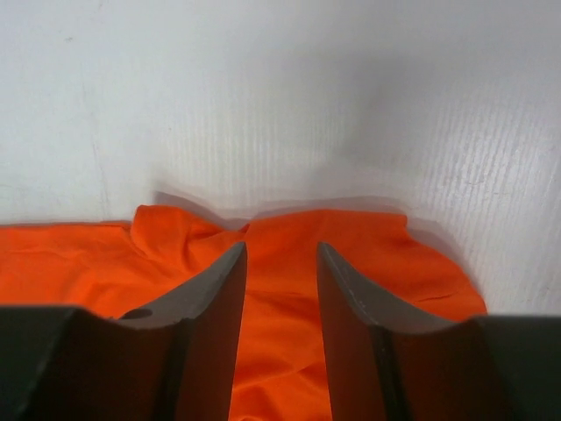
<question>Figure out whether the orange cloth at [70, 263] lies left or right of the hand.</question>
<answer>left</answer>
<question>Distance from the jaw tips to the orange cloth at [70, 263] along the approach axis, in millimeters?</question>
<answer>79</answer>
